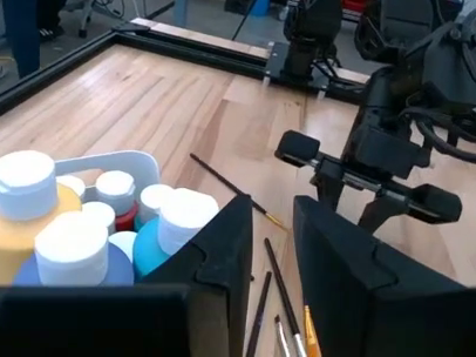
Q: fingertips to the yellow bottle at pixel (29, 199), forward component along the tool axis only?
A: 5.7 cm
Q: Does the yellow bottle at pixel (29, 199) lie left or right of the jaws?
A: Left
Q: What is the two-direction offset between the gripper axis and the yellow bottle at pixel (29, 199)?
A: Left 10.6 cm, down 2.5 cm
